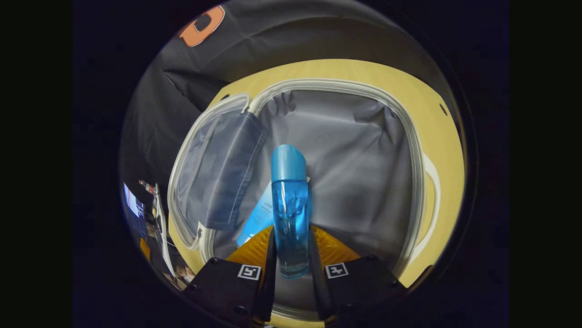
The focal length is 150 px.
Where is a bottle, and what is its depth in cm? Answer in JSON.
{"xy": [296, 248], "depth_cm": 12.0}
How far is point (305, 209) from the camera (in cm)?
13.1
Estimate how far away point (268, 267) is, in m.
0.080
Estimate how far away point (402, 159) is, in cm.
12.9
